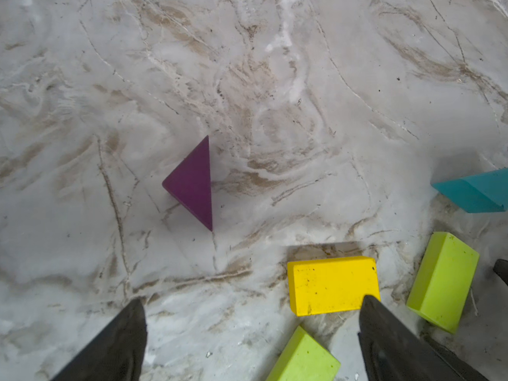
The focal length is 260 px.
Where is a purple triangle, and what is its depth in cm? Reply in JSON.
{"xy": [191, 183], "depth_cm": 15.9}
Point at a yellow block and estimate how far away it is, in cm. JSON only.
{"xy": [331, 283], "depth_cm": 17.4}
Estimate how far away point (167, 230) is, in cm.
17.9
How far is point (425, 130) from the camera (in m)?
0.23
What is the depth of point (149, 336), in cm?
16.5
